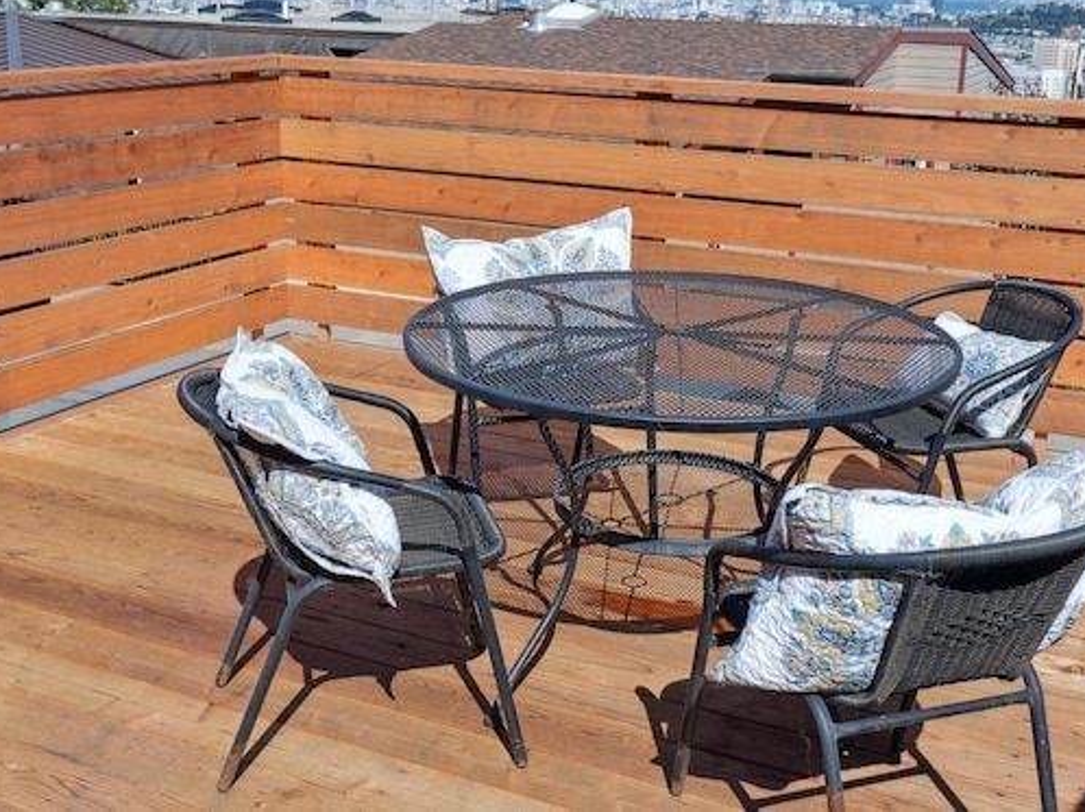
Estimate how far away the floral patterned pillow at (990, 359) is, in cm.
345.5
